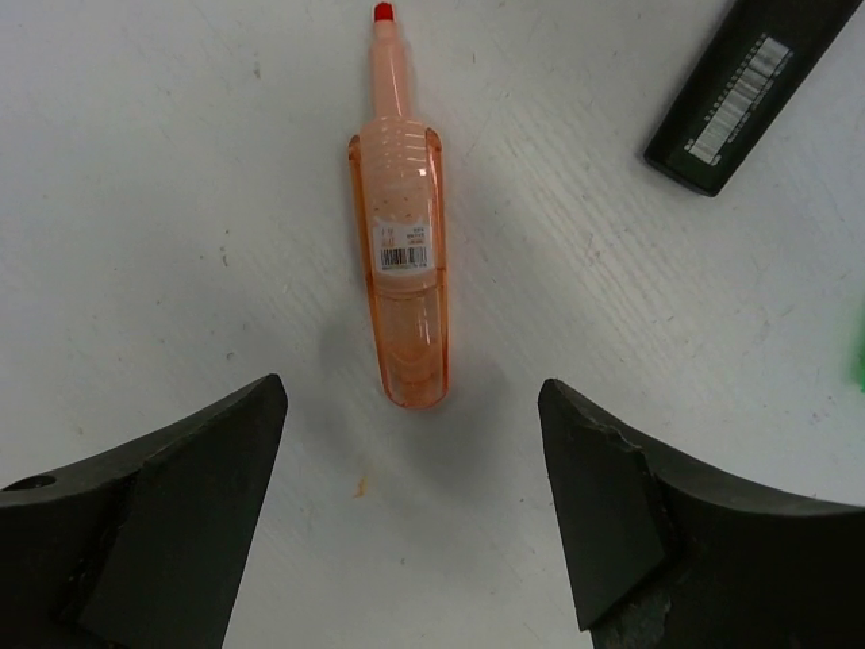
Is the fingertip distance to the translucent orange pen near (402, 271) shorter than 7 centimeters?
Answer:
yes
